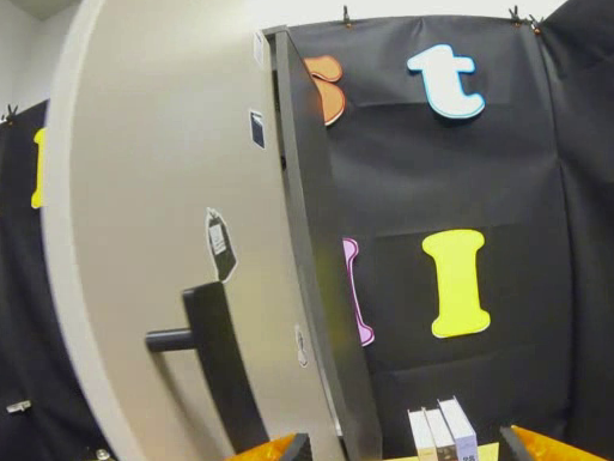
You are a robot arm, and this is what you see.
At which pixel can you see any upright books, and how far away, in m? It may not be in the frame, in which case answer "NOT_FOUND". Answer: (449, 460), 0.477m
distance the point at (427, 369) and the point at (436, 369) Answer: 0.023m
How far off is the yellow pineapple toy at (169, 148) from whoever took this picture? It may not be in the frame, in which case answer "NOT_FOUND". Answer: NOT_FOUND
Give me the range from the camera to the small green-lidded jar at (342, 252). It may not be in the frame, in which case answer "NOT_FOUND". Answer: NOT_FOUND
